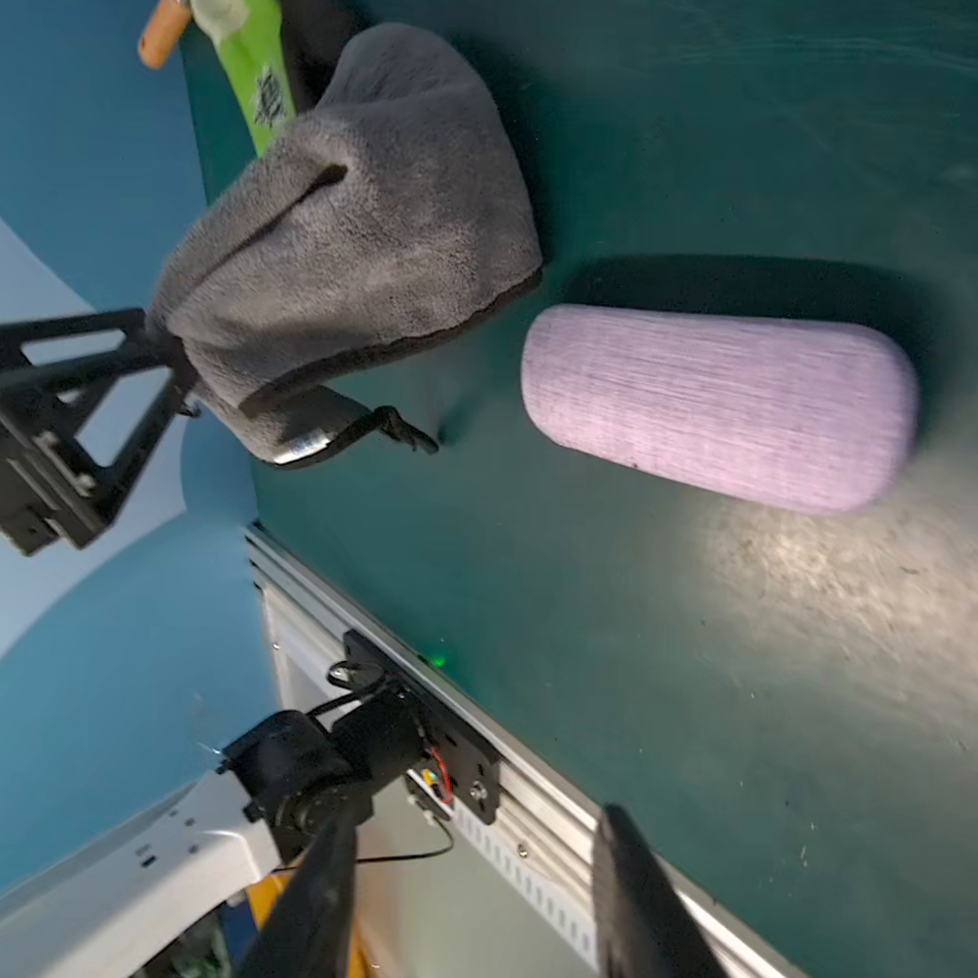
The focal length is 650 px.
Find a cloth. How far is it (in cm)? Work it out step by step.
Position in the image: (367, 243)
Endpoints: (197, 374), (497, 113)
Size in the image = sqrt((497 - 197)**2 + (374 - 113)**2) = 398 px
Actual size ~ 16.7 cm
Distance from the camera = focal length * actual size / size in the image = 650 * 16.7 / 398 = 27.3 cm
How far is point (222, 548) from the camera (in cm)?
74.4
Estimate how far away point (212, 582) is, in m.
0.749
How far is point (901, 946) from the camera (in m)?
0.274
